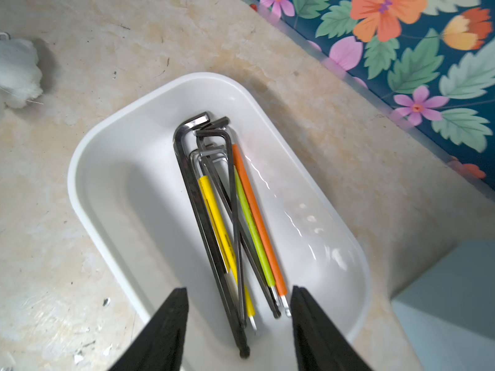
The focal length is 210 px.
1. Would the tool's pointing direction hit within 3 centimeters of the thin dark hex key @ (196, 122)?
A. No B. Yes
A. No
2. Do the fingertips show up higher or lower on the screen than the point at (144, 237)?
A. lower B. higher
A. lower
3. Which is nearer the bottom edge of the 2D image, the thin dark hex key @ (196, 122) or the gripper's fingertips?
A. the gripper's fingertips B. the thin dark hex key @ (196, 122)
A. the gripper's fingertips
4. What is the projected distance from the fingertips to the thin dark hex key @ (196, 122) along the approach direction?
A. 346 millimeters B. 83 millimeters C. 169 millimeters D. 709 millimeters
C. 169 millimeters
